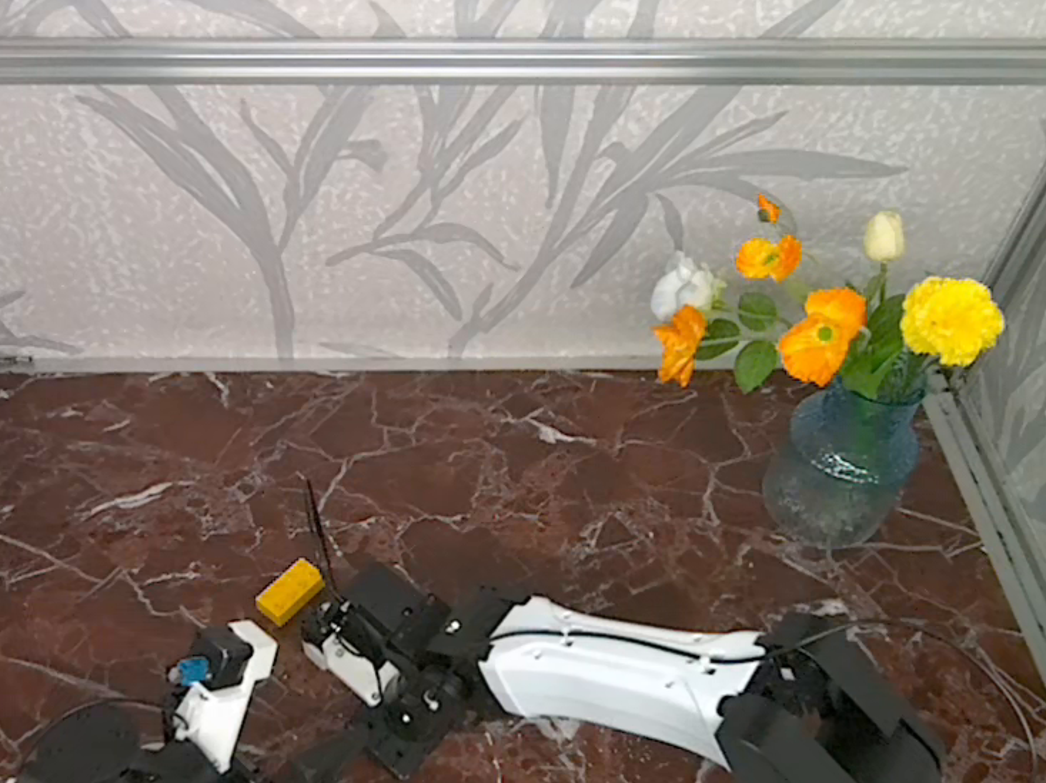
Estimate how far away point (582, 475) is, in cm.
113.7
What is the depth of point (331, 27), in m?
0.96
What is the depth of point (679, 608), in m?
1.03
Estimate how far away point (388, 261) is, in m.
1.17
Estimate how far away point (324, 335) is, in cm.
124.9
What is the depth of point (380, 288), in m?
1.19
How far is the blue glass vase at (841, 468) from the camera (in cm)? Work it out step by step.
Actual size ≈ 12.8 cm
Endpoints: (771, 458), (911, 477)
Size in pixels = √((911 - 771)² + (477 - 458)²) = 141 px
Focal length ≈ 1050 px
Depth = focal length · actual size / size in pixels = 1050 · 12.8 / 141 = 95.3 cm
